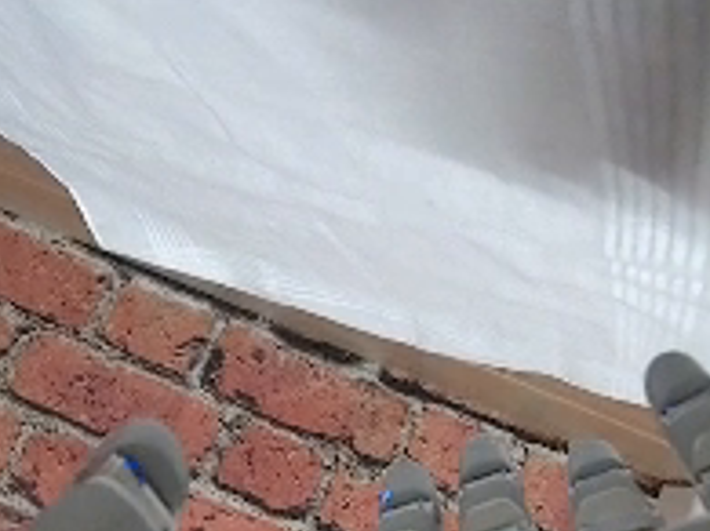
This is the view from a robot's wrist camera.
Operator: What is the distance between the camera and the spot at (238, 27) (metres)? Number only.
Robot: 0.228
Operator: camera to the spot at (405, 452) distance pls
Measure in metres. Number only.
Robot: 0.698
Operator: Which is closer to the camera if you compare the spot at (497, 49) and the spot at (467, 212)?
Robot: spot at (497, 49)
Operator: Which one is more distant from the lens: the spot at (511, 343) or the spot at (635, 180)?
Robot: spot at (511, 343)
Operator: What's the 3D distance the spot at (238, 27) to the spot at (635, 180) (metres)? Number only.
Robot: 0.113
